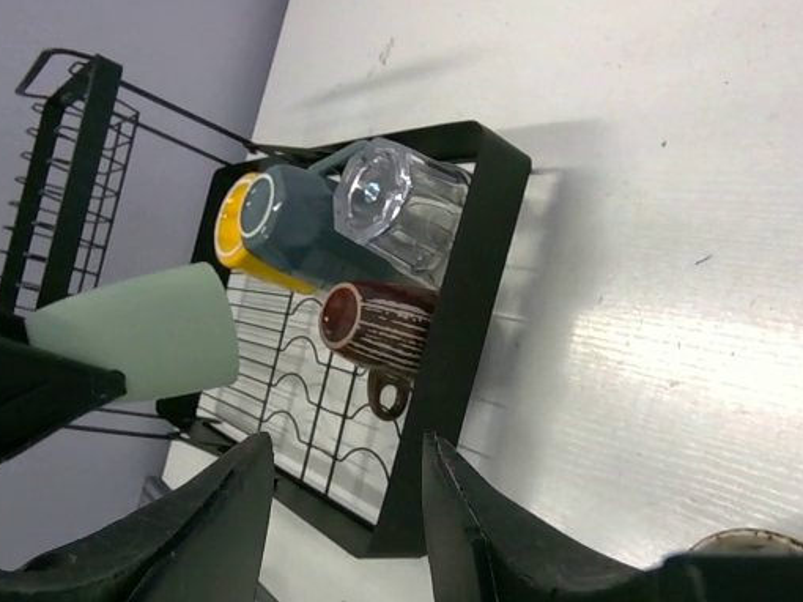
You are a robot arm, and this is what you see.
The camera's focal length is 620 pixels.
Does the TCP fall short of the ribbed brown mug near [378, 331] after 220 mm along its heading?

no

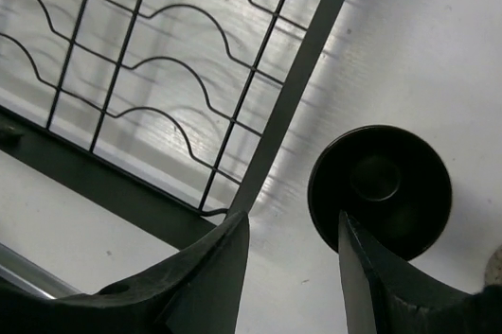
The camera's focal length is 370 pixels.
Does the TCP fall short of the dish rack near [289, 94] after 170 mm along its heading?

no

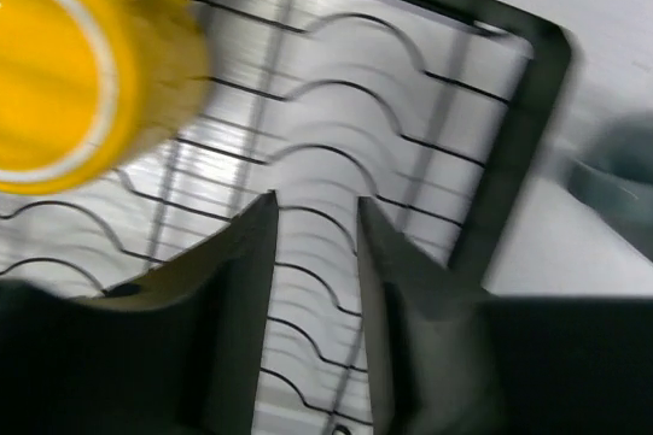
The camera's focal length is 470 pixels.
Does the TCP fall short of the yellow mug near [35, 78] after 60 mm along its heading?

no

